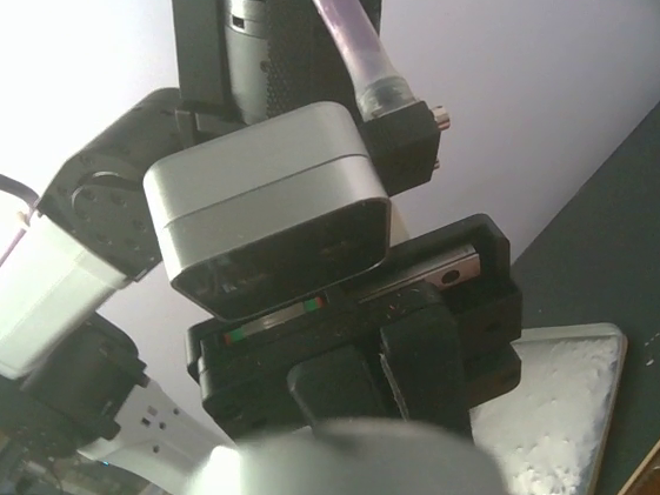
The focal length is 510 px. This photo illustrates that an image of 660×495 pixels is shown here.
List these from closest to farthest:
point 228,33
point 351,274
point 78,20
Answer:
1. point 351,274
2. point 228,33
3. point 78,20

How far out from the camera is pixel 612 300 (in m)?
0.509

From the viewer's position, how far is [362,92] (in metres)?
0.111

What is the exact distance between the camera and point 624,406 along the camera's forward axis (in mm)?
427

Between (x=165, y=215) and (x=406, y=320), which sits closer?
(x=165, y=215)

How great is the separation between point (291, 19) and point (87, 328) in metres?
0.333

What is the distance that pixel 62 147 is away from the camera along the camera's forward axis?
677 mm

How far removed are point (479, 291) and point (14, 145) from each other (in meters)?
0.701

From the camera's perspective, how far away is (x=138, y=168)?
0.212 meters

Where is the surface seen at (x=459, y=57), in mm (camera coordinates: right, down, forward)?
(175, -257, 675)

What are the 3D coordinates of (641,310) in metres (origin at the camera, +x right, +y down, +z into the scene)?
(0.300, 0.061, 0.472)

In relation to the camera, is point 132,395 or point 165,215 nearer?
point 165,215

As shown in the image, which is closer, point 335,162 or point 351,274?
point 335,162

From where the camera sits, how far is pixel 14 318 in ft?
1.059

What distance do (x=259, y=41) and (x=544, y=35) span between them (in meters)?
0.636

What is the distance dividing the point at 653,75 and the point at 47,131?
2.736 ft

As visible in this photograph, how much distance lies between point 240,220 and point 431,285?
0.068 m

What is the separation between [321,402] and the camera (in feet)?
0.418

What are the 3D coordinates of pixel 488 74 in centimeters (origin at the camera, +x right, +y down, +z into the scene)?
(21.9, -23.8, 68.5)

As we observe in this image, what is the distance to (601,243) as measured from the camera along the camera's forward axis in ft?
1.886

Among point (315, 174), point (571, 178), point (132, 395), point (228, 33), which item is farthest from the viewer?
point (571, 178)

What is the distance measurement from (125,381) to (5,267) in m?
0.143

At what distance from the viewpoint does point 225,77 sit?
0.188 metres
